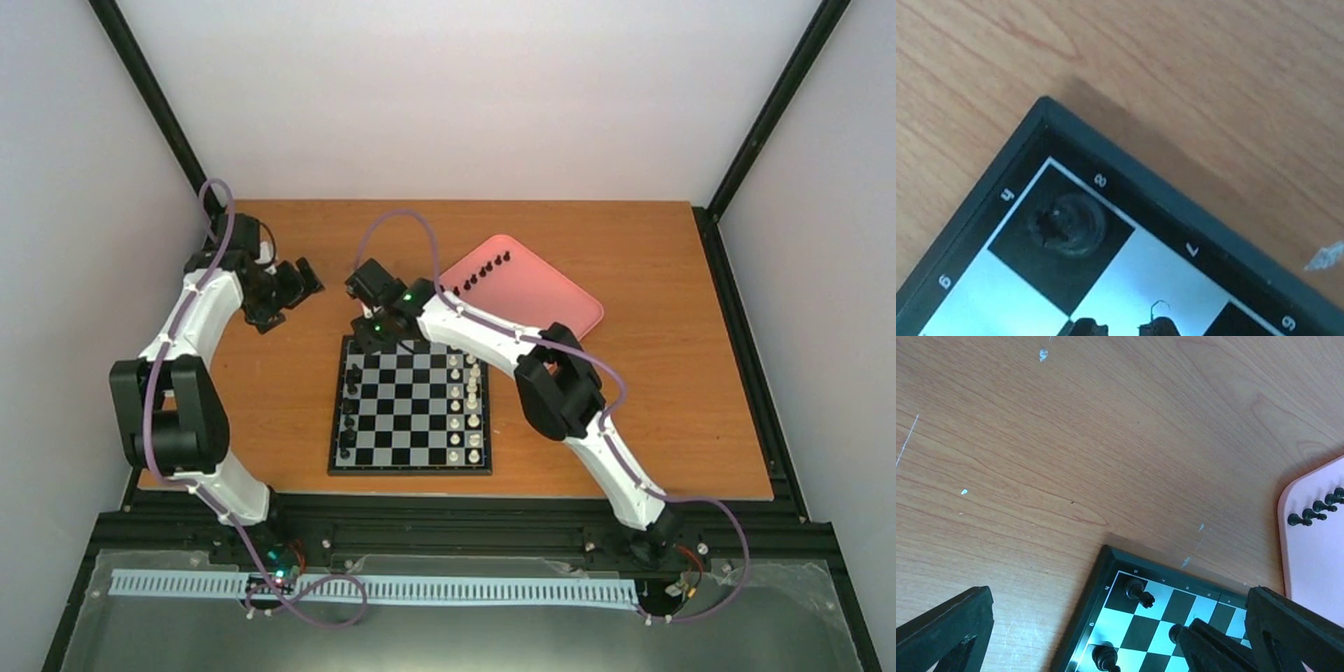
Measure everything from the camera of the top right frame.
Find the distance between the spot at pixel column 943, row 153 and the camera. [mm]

171 mm

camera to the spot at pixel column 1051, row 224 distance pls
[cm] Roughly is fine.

12 cm

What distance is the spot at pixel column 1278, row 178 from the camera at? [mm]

152 mm

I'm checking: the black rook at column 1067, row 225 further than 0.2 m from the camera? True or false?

false

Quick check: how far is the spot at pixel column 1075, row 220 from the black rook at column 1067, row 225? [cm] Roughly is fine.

1 cm

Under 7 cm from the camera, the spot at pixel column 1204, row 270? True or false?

false

